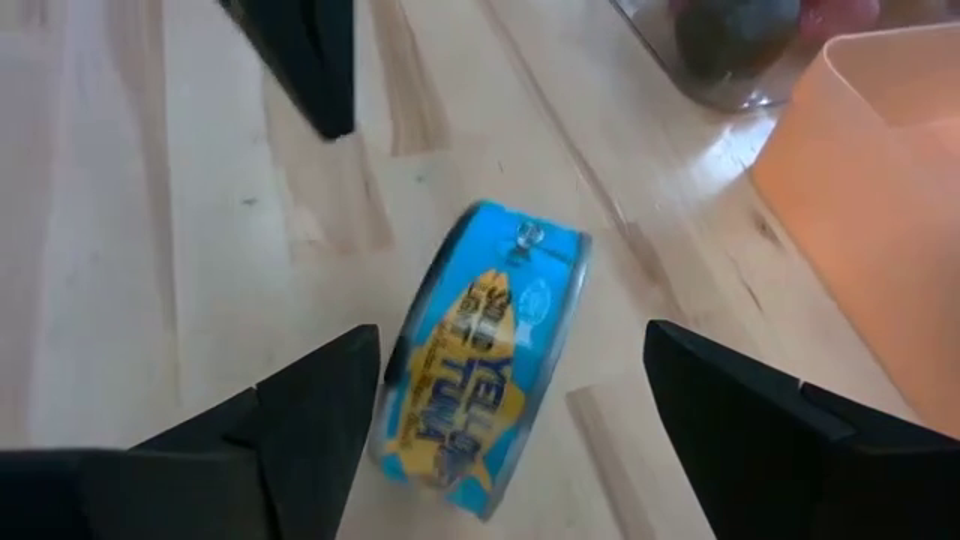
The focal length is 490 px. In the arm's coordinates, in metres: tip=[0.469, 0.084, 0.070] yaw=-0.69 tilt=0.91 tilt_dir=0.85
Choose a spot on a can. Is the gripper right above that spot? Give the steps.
Can: pixel (480, 360)
Where the gripper would land: (525, 349)
Error right in the image ~ -0.010 m
Error up in the image ~ -0.005 m
Image right, in the arm's axes = (cos(yaw), sin(yaw)) = (cos(-0.69), sin(-0.69)) = (0.771, -0.637)
Image up, in the arm's axes = (-sin(yaw), cos(yaw)) = (0.637, 0.771)
Move = error right * image right + error up * image up = -0.010 * (0.771, -0.637) + (-0.005) * (0.637, 0.771) = (-0.011, 0.003) m
Goal = tip + move = (0.469, 0.084) + (-0.011, 0.003) = (0.458, 0.087) m
Distance to move = sqrt((-0.011)**2 + 0.003**2) = 0.011 m
Lined up (within 0.02 m)? 0.011 < 0.02, so yes
